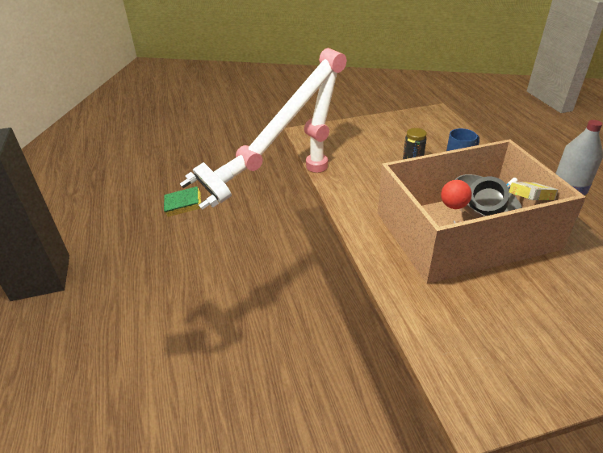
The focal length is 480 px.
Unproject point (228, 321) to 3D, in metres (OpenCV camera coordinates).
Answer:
(-0.319, 0.418, 2.110)

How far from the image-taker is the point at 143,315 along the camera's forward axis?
7.061ft

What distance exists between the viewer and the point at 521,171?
1349 mm

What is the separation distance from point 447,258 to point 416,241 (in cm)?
8.9

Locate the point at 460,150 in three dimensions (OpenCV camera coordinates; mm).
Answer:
(444, -212, 1342)

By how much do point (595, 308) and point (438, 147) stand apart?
30.33 inches

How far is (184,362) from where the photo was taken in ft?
6.400

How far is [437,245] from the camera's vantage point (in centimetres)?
110.6

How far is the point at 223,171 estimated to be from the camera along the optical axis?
1.359 meters

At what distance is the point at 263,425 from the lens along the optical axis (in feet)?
5.693

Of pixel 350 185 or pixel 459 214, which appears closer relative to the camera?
pixel 459 214

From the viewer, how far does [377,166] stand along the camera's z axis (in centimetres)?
160.4

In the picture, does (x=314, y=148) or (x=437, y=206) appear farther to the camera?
(x=314, y=148)

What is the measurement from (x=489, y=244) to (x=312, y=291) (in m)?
1.178

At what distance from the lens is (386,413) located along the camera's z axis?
175.6cm

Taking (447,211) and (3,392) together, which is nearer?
(447,211)

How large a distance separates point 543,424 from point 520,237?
453 mm
